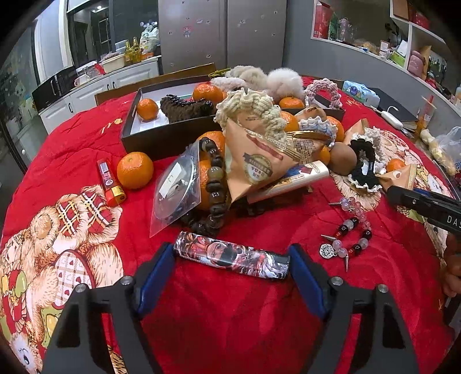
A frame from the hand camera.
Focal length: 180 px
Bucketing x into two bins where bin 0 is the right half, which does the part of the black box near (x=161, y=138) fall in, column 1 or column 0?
column 1

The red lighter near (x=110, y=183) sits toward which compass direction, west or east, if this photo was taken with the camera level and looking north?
west

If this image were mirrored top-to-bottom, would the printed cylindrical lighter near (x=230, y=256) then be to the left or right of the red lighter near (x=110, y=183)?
right

